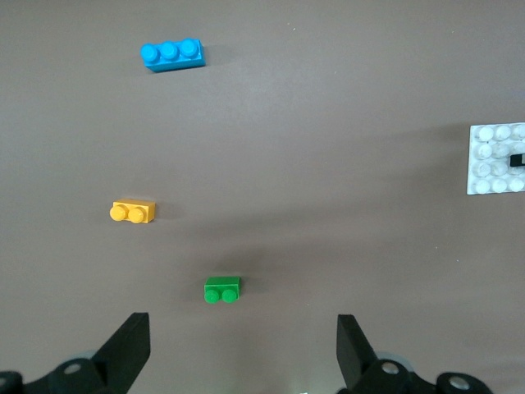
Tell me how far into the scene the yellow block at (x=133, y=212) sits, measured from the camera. around 21.5 inches
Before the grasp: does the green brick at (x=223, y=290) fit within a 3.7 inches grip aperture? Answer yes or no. yes
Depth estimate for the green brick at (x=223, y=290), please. around 23.1 inches
